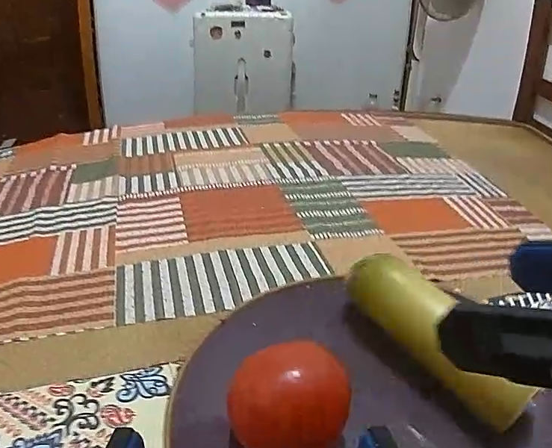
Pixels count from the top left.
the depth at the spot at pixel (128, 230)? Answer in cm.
~69.9 cm
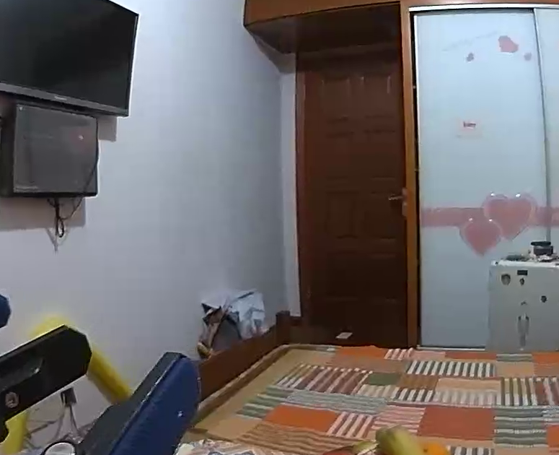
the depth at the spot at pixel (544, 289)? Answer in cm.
~165.7 cm
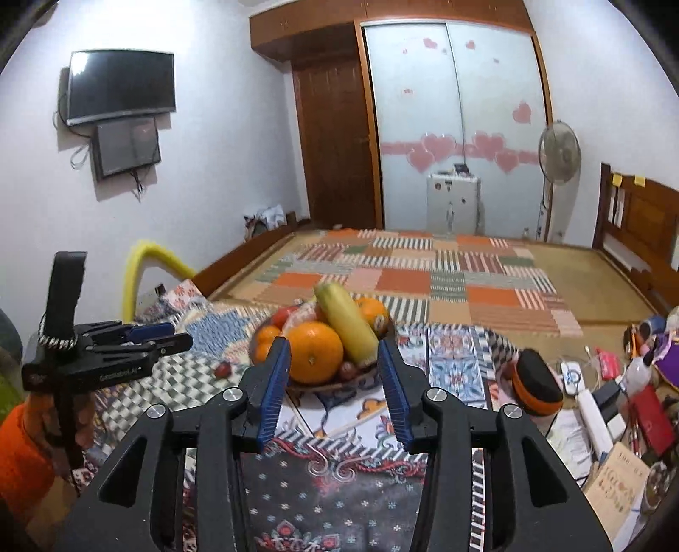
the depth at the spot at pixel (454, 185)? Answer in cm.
~150.3 cm
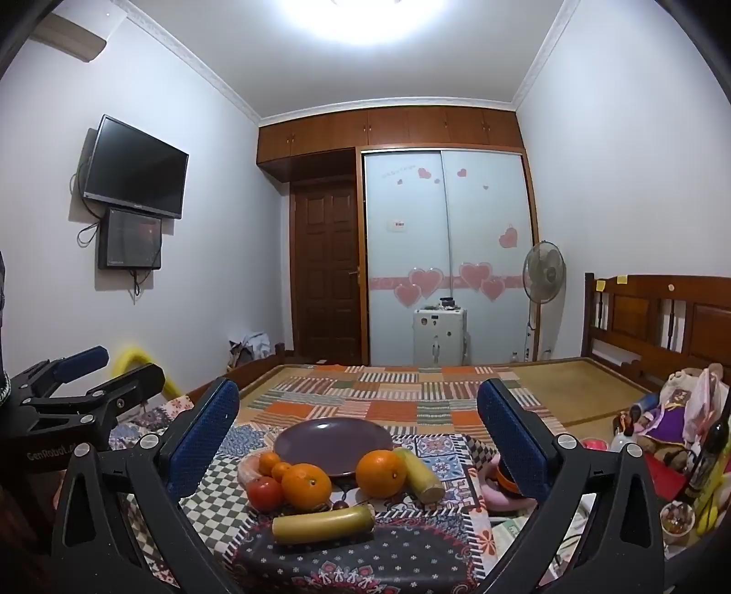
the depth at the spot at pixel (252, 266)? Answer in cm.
~247.5 cm
